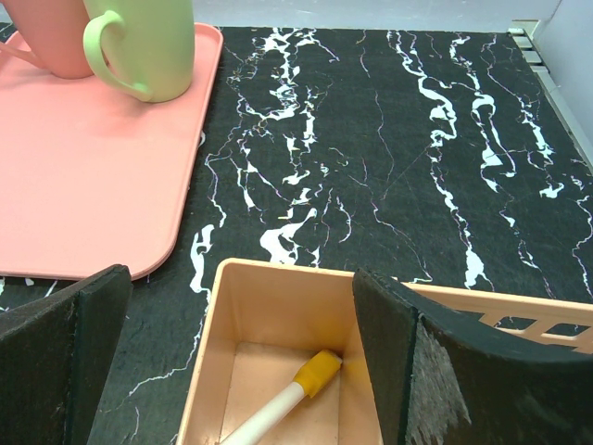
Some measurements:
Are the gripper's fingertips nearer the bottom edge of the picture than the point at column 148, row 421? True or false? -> False.
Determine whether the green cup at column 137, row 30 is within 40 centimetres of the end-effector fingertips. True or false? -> True.
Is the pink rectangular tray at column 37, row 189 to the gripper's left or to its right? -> Left.
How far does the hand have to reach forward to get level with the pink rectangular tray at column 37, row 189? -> ~5.3 inches.
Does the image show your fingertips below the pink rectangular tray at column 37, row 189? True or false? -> True.
